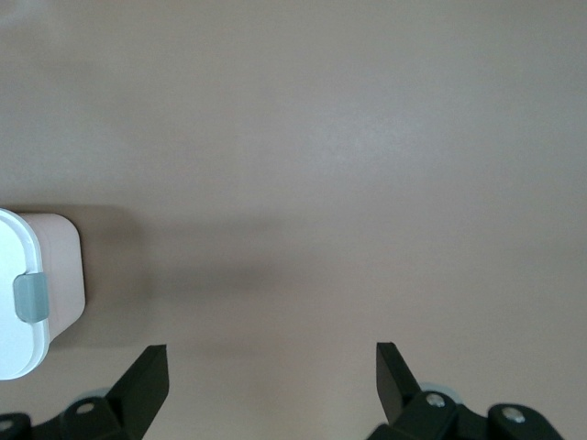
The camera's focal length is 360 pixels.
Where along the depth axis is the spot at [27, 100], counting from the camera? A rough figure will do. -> Estimated at 57 centimetres.
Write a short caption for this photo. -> Lidded container beside a robot gripper
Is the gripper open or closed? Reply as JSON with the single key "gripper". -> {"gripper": "open"}
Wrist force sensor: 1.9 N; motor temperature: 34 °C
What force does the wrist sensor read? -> 1.9 N
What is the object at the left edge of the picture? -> It is a pale plastic container with a white lid and a grey-blue clip.
